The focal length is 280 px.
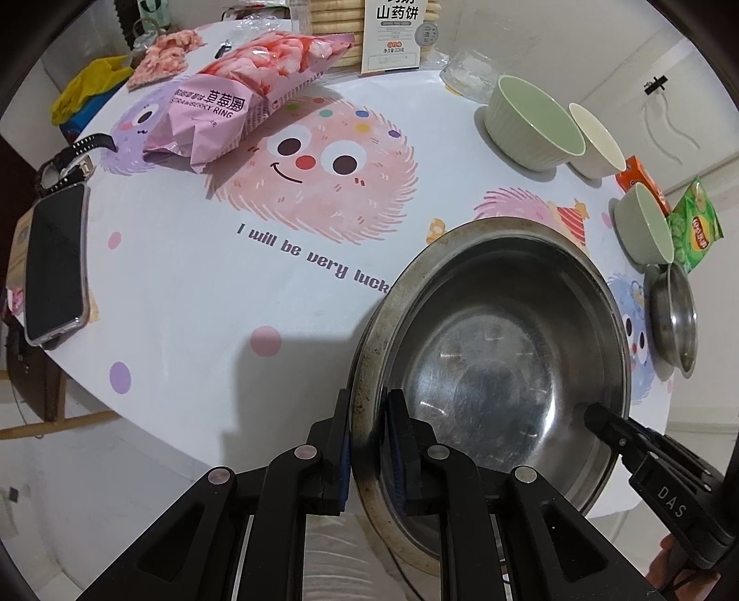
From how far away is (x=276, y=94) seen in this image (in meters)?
0.151

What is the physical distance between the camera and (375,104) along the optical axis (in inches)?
8.58

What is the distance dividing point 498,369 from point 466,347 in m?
0.029

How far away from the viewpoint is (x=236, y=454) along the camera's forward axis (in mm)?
161

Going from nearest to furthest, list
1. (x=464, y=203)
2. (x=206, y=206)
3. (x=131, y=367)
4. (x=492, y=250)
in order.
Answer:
1. (x=492, y=250)
2. (x=131, y=367)
3. (x=206, y=206)
4. (x=464, y=203)

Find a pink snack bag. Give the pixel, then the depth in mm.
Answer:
(244, 96), 133 mm

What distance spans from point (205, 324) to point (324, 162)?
152 mm

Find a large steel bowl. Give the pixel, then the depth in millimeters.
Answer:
[499,370], 165 millimeters

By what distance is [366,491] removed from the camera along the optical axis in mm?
92

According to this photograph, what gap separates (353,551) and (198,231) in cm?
26.5

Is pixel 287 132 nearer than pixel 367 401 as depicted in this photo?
No

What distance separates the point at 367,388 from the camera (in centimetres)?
9.7

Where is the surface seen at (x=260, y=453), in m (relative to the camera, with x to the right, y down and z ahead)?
(-0.073, 0.084, 0.164)

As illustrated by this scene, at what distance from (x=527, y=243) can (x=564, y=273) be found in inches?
1.59

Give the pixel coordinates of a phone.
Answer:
[55,258]

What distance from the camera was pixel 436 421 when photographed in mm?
153

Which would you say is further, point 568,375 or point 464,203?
point 464,203

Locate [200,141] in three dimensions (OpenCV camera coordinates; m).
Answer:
(-0.110, -0.118, 0.130)

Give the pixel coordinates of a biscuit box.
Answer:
[396,33]

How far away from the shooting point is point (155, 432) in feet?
0.493

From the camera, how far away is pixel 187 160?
17.8 cm
